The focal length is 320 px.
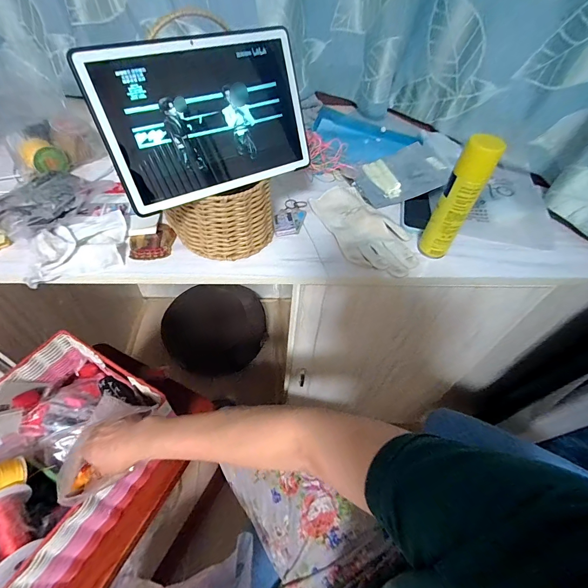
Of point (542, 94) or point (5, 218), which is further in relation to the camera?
point (542, 94)

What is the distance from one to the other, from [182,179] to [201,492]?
962 mm

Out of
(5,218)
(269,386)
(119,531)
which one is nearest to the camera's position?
(5,218)

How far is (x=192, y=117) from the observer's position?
36.3 cm

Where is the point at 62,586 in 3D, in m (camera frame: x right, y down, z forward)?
(-0.351, 0.443, 0.490)

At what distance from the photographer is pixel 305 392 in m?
0.822

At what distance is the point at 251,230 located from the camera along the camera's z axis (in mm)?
464

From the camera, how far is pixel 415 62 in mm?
747

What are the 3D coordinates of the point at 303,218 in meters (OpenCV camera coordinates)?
(0.017, -0.129, 0.552)

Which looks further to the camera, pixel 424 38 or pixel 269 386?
pixel 269 386

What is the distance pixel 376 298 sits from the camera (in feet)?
1.783

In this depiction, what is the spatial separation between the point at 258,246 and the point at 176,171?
0.162 metres

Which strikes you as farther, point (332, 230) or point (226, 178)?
point (332, 230)

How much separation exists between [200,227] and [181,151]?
4.12 inches

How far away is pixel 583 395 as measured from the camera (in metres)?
0.632

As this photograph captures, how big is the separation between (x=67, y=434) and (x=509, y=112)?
3.337 feet

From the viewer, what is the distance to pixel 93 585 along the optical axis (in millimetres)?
506

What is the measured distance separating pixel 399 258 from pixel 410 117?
1.720 ft

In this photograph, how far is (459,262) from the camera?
1.703 feet

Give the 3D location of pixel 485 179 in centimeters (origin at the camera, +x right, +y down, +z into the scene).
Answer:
(24.1, -14.4, 40.6)

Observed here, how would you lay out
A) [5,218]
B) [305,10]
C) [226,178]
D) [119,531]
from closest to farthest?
[226,178] → [5,218] → [119,531] → [305,10]

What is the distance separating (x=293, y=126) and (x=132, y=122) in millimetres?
197

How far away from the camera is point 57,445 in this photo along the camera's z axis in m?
0.542
